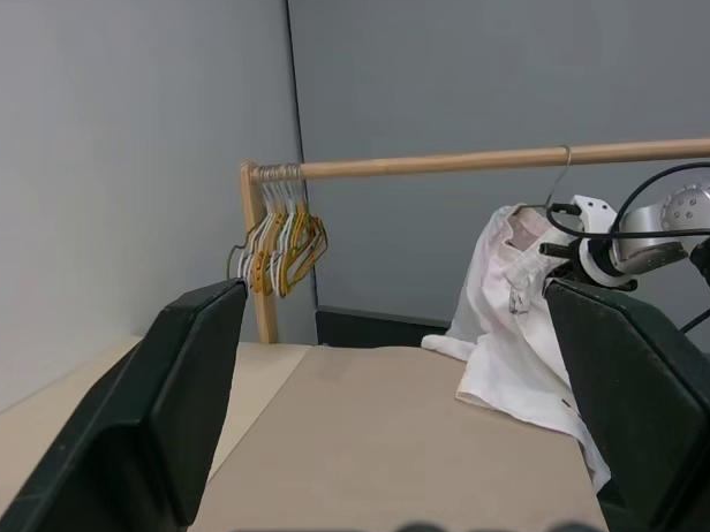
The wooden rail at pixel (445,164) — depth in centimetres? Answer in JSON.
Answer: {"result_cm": 65.4}
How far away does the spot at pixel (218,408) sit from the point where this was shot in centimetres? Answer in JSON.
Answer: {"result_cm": 8.6}
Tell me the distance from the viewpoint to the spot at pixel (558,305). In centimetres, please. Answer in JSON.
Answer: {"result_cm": 10.2}
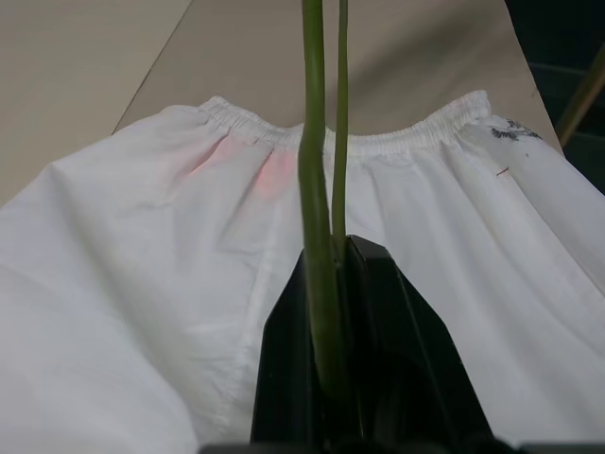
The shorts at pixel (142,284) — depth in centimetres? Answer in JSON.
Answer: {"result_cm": 20.9}
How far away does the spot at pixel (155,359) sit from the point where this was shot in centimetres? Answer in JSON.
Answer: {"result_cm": 18.2}
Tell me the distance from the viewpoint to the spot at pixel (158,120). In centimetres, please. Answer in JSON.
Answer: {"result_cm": 27.1}
